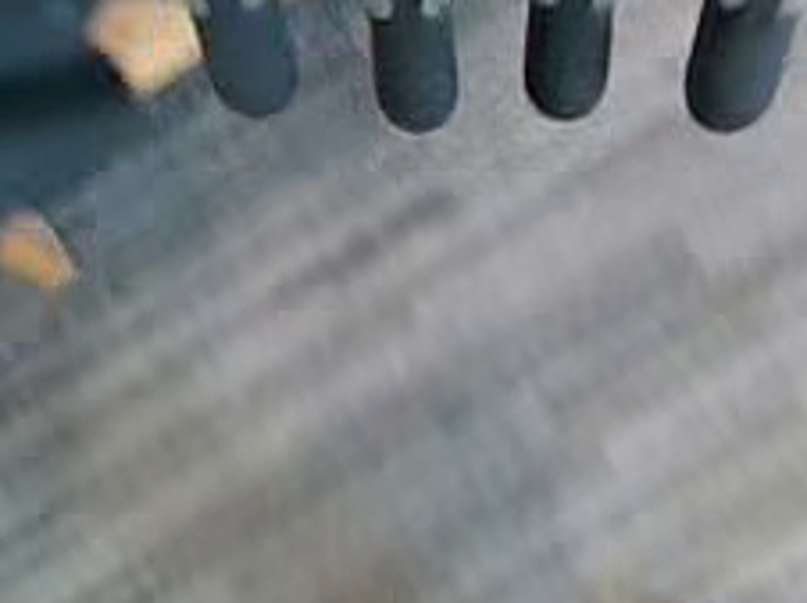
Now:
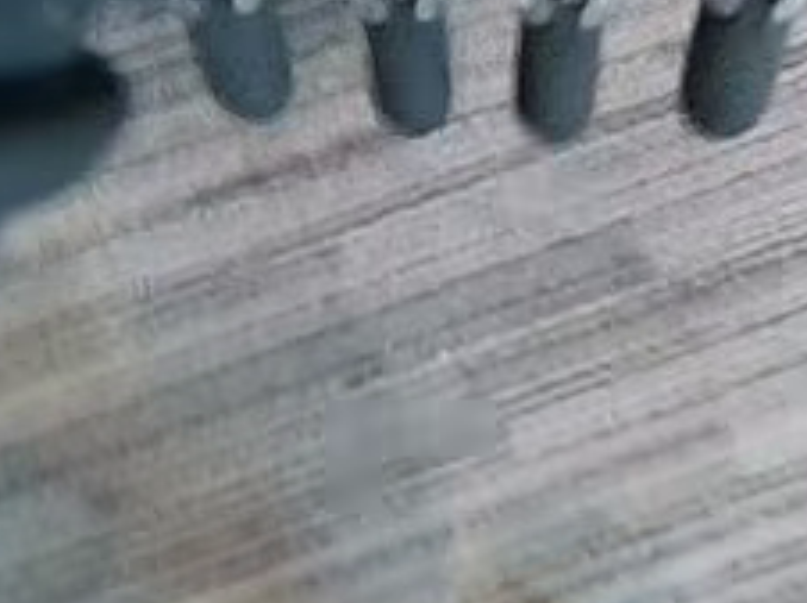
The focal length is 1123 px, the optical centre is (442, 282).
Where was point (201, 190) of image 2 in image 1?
[283, 287]
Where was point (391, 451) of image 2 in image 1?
[493, 488]
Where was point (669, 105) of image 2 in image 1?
[688, 120]
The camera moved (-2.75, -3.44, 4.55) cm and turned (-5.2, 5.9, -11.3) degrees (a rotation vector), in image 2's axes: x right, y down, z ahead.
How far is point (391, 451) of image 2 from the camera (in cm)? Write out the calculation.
In image 1: (493, 488)
Lens distortion: small
Corrected for the turn = (493, 488) rotated by (5.2, -5.9, 11.3) degrees = (347, 380)
Disparity in y = 380 - 451 = -71 px
Pixels from centre = 380 - 282 = 98 px
Depth = (focal length * move down - pixels from centre * move ahead) / disparity = (1123 * (-3.44) - 98 * 4.55) / (-71) = (-3863.12 - 445.9) / (-71) = -4309.02 / (-71) = 60.7 cm
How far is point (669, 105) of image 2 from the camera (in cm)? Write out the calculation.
In image 1: (688, 120)
Lens distortion: small
Corrected for the turn = (688, 120) rotated by (5.2, -5.9, 11.3) degrees = (609, 59)
Disparity in x = 609 - 669 = -60 px
Pixels from centre = 609 - 442 = 167 px
Depth = (focal length * move right - pixels from centre * move ahead) / disparity = (1123 * (-2.75) - 167 * 4.55) / (-60) = (-3088.25 - 759.85) / (-60) = -3848.1 / (-60) = 64.1 cm
